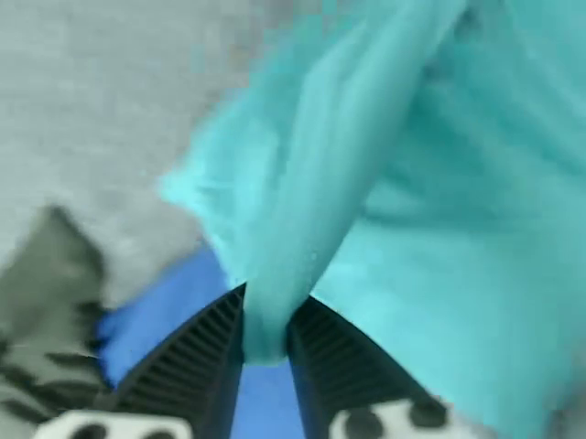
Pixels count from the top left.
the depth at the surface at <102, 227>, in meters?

0.278

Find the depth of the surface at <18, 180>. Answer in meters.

0.288

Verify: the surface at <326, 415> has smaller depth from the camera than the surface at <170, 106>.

Yes

